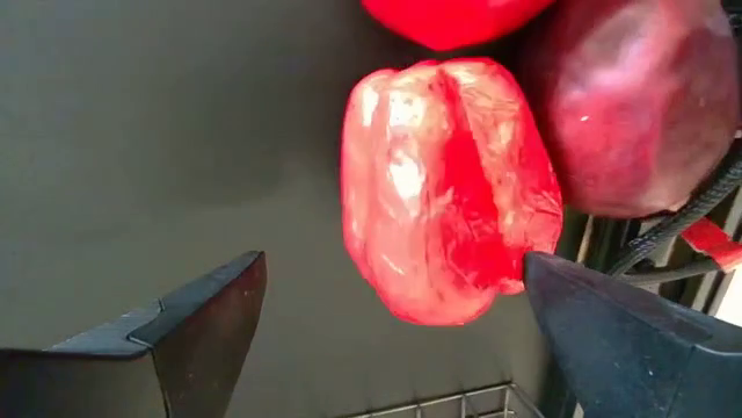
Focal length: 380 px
> If your gaze crosses the photo side to side and lands on the maroon fruit at (649, 105) later than the glossy red pepper at (446, 191), which edge is it heading toward, left or right?
[a] right [b] left
a
> A bar sliding in from the left side of the image would reach which one last, the glossy red pepper at (446, 191) or the maroon fruit at (649, 105)?
[a] the maroon fruit [b] the glossy red pepper
a
